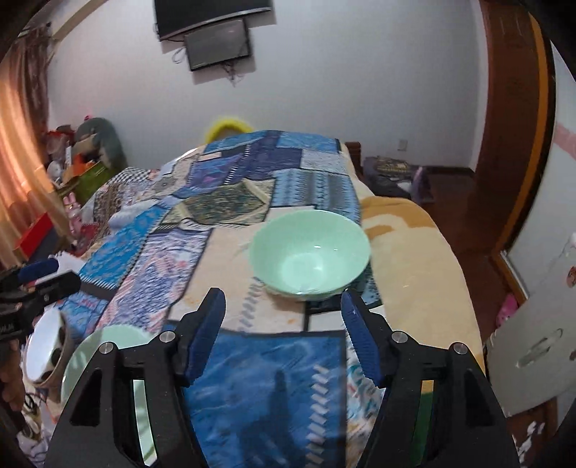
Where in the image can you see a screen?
[216, 43]

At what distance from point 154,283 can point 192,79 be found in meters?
1.417

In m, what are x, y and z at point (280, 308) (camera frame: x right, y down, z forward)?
(-0.002, 0.078, 0.243)

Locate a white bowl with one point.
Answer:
[43,356]

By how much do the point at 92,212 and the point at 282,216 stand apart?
0.990 meters

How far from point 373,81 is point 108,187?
1.667 metres

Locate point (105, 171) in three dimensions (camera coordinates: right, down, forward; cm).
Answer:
(-131.2, -50.9, 121.2)

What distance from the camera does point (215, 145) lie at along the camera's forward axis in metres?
0.763

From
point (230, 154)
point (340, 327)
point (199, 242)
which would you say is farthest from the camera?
point (230, 154)

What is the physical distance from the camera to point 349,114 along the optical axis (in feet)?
4.233

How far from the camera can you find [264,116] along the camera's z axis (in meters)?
1.304

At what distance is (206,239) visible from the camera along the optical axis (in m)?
0.356

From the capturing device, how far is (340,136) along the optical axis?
4.622ft

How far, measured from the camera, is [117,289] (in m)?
0.313

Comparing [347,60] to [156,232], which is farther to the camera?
[347,60]

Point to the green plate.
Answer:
(80, 365)

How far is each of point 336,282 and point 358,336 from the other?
0.577ft

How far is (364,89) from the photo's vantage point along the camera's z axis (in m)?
1.157

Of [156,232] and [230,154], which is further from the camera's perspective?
[230,154]

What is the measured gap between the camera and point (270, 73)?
110.7 centimetres
